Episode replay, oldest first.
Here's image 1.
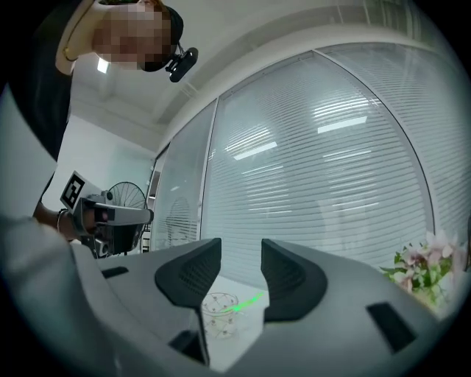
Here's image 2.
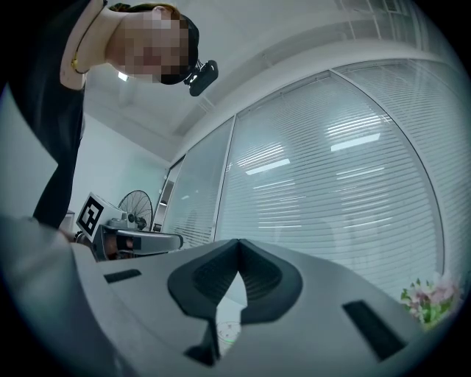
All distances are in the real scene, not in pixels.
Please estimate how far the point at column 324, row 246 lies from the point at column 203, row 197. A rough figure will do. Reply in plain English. roughly 82 centimeters
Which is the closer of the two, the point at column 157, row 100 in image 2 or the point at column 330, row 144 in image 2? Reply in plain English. The point at column 330, row 144 in image 2 is in front.
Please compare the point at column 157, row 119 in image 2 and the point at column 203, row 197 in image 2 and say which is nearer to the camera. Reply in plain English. It's the point at column 203, row 197 in image 2.
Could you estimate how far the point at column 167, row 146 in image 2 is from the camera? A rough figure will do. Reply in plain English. I'd say 236 centimeters.
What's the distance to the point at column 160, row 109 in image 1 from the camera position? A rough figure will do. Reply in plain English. The point at column 160, row 109 in image 1 sits about 193 centimeters away.
